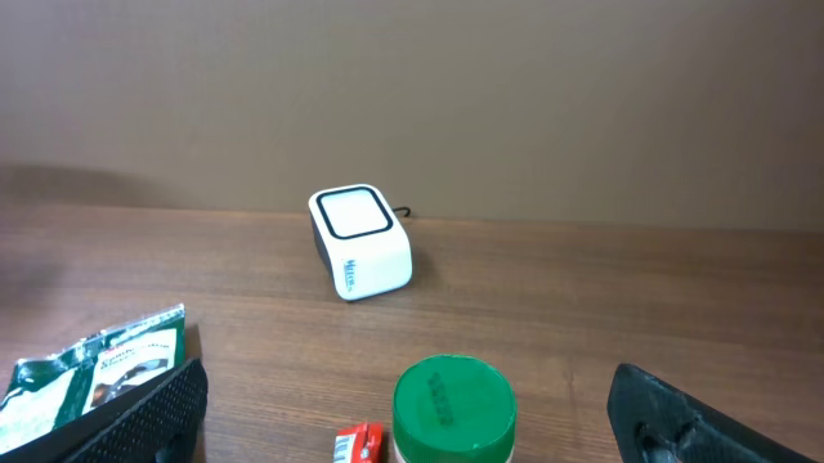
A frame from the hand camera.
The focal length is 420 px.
What is the projected distance from the fingertips to the red packet near 358,439 along the approach direction? Tell me briefly. Still 0.128 m.
Straight-line distance, gripper fingertips to the pale green packet near 65,383? Tell me briefly. Something like 0.369 m.
To grab the red packet near 358,439, do I steer left or right? Answer in a sentence. That's left.
In the image, to point at the red packet near 358,439, up or down for the end effector? Tell me briefly. Needs to go down.
